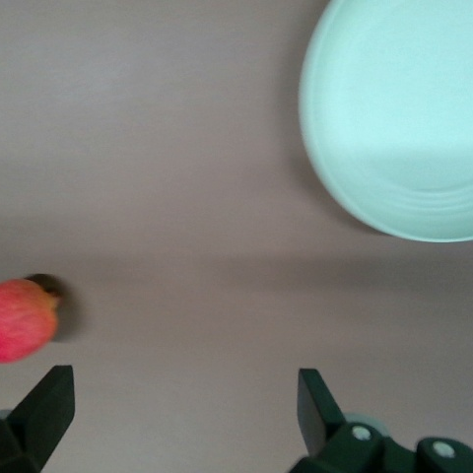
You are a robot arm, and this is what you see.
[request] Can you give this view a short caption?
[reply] A robot gripper hovers over a plain surface with a round dish and a fruit at the edges of the view.
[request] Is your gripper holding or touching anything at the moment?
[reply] No, there is nothing between my gripper's fingers and they don't appear to be touching anything.
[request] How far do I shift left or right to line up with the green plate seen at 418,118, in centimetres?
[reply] 17.3 cm to the right
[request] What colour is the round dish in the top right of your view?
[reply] Pale mint green
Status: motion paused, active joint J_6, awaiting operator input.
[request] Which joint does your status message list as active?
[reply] The active joint is listed as J_6.
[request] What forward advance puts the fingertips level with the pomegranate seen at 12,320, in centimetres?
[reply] approx. 17.2 cm
